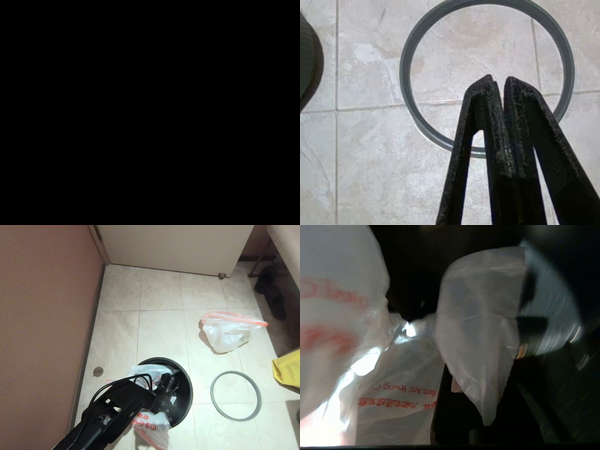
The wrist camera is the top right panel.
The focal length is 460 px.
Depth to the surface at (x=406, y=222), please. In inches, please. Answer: Depth: 25.4 inches.
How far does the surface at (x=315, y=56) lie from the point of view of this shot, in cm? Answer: Approximately 70.7 centimetres.
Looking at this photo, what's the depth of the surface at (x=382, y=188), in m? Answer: 0.660 metres.
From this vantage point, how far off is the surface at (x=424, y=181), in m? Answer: The surface at (x=424, y=181) sits about 0.657 metres away.
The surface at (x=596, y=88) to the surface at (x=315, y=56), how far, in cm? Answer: Close to 42.6 centimetres.
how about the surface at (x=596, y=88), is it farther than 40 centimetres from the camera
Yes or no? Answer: yes
